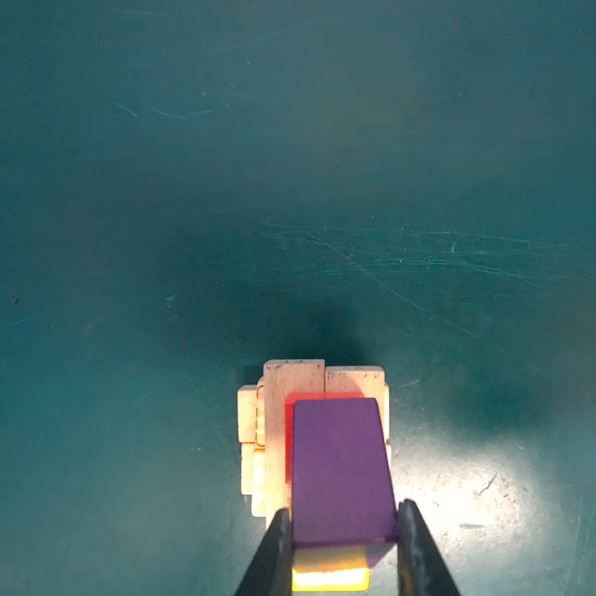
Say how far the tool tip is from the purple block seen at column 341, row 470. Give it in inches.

0.5in

